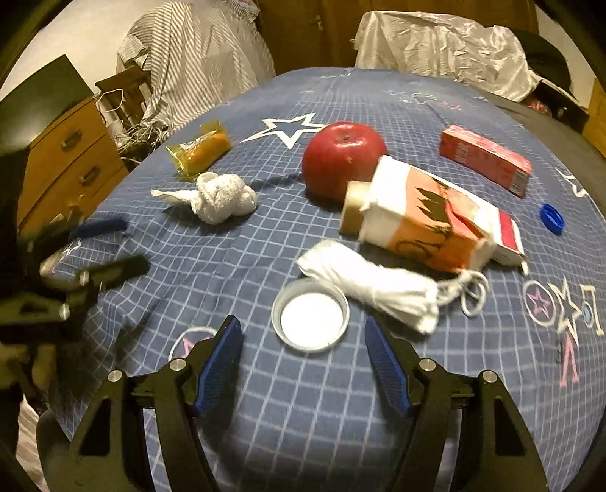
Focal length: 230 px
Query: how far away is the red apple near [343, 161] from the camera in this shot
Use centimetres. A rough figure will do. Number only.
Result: 16
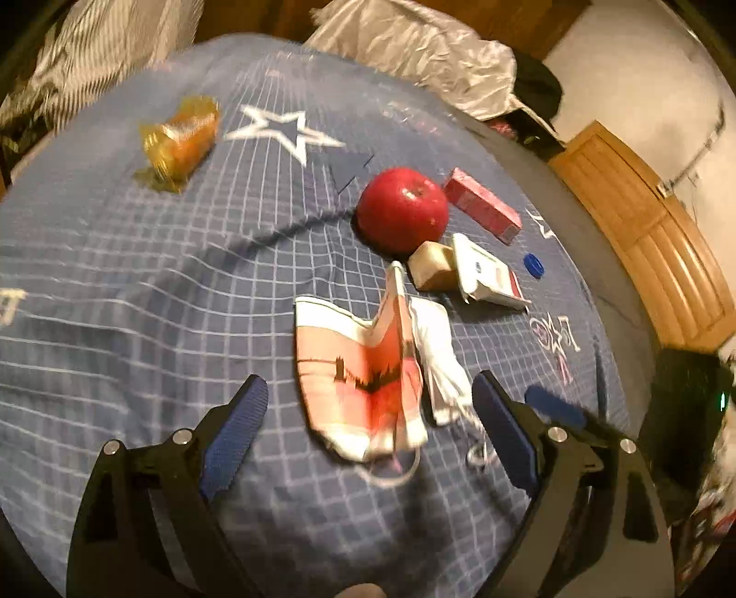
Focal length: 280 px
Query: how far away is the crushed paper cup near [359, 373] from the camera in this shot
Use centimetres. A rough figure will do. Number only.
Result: 14
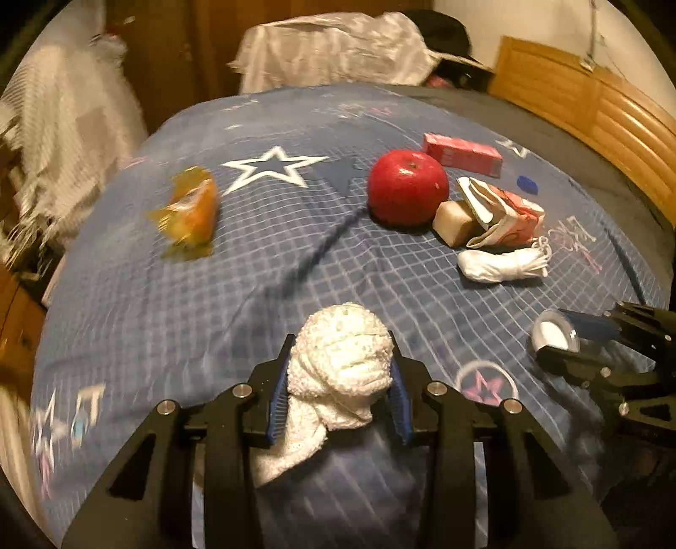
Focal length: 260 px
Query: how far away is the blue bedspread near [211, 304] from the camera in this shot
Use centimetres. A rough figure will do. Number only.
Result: 16
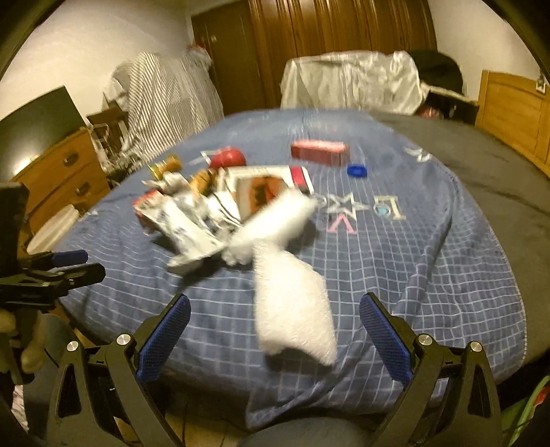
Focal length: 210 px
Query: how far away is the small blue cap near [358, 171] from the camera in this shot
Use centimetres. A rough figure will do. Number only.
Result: 34
